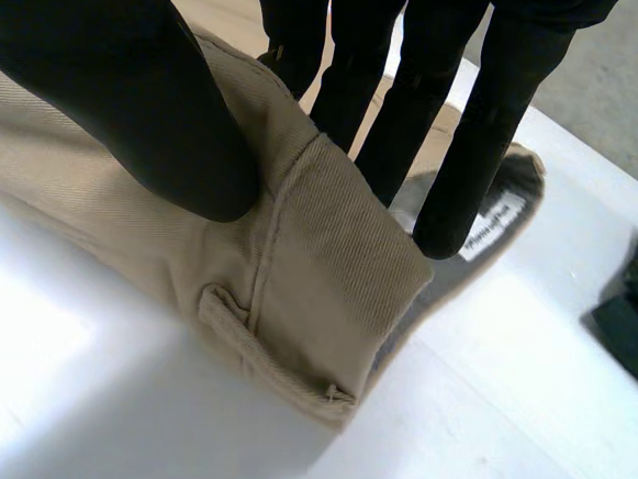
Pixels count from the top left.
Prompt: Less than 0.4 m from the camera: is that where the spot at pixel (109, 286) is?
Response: Yes

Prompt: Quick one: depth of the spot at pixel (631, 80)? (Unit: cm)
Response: The spot at pixel (631, 80) sits about 57.6 cm away.

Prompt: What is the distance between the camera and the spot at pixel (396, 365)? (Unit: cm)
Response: Somewhere near 21.7 cm.

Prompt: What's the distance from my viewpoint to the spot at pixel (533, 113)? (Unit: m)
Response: It's 0.627 m away.

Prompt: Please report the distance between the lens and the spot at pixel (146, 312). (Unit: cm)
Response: 18.5 cm.

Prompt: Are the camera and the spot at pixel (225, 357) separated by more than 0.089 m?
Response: Yes

